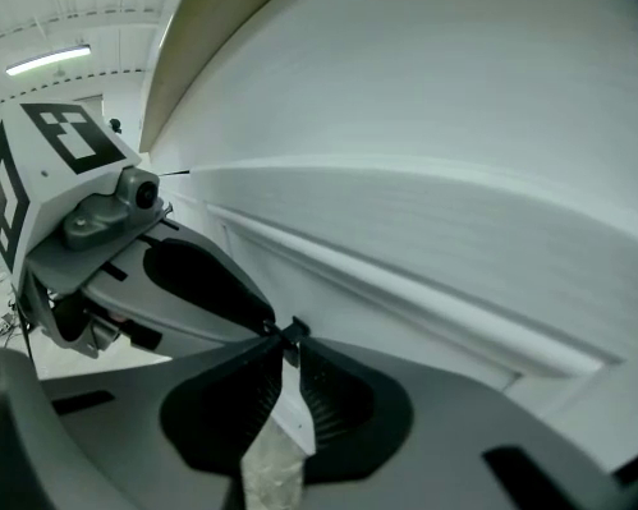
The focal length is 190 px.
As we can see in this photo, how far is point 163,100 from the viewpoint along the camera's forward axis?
146mm

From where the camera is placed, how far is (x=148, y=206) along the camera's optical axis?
91 millimetres

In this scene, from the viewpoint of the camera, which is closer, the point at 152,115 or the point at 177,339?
the point at 177,339

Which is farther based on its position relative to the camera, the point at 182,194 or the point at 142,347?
the point at 182,194

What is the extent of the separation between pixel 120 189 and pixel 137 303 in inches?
2.77

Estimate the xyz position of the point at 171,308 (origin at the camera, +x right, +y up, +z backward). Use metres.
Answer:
(-0.069, -0.027, -0.075)

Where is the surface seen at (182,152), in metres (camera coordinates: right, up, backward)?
(-0.178, 0.135, -0.197)

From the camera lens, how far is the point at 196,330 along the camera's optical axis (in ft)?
0.256

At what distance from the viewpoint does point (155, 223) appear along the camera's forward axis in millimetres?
104

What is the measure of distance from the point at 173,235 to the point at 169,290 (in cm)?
5.0

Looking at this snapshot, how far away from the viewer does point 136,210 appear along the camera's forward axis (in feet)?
0.270

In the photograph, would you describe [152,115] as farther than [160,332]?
Yes

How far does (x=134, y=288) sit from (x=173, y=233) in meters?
0.058

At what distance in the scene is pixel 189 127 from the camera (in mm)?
156

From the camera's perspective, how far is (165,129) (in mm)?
234

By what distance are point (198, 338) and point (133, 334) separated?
0.035 meters

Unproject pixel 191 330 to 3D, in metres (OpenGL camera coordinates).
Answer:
(-0.059, -0.036, -0.076)

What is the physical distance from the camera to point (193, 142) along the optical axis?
160 mm

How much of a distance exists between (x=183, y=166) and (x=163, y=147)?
0.163 meters

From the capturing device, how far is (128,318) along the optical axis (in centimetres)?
6.1

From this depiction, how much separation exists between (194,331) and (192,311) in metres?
0.011
